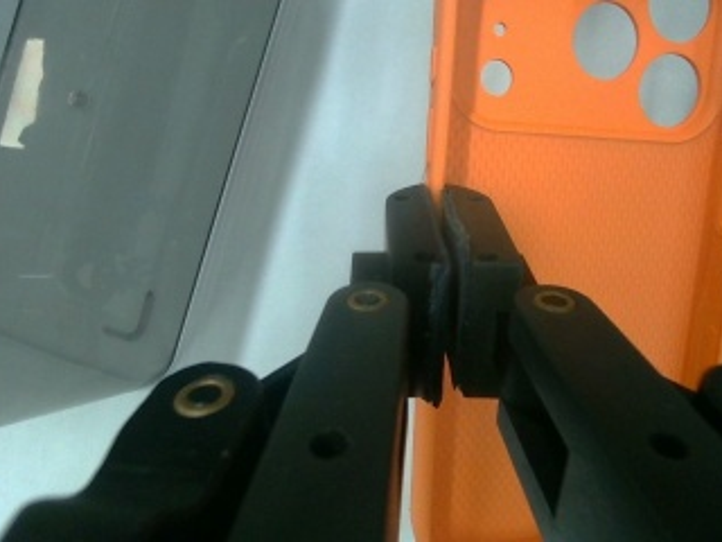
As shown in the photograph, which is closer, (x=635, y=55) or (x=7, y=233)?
(x=635, y=55)

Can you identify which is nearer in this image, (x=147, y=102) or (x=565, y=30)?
(x=565, y=30)

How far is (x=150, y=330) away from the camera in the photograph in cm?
21.2

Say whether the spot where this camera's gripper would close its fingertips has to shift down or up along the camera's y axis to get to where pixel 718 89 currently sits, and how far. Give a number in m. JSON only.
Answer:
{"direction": "up", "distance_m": 0.034}

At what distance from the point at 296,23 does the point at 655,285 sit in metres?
0.175

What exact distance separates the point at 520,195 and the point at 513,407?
47 mm

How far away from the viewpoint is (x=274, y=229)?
0.665 feet

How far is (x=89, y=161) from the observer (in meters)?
0.227

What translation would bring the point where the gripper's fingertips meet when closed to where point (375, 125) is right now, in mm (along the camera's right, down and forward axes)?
(-7, -53, 88)

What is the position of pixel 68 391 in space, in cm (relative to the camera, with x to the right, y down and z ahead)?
(-12.6, 5.3, 22.2)

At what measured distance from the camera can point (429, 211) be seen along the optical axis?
0.304 ft

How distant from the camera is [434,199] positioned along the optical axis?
9.6cm

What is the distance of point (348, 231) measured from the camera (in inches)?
7.65

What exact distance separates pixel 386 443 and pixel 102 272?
0.205 m

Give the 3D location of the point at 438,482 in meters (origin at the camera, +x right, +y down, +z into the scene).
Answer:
(0.018, 0.048, 0.110)

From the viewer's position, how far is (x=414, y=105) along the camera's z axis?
191 mm

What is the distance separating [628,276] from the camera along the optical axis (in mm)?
105

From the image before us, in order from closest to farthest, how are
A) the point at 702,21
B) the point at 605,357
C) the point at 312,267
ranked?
the point at 605,357
the point at 702,21
the point at 312,267

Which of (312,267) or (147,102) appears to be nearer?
(312,267)

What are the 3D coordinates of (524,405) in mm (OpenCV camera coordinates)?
(25, 20, 72)

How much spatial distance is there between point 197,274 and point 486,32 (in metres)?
0.154

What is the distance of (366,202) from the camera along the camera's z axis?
193mm

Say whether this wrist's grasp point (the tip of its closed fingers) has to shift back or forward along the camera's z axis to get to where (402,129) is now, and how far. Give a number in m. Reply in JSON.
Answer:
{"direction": "forward", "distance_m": 0.085}

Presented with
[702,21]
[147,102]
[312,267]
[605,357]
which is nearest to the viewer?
[605,357]

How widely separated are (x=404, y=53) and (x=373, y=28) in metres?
0.018

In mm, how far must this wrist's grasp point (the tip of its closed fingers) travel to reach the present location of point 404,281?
29

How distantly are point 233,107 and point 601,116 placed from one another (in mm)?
156
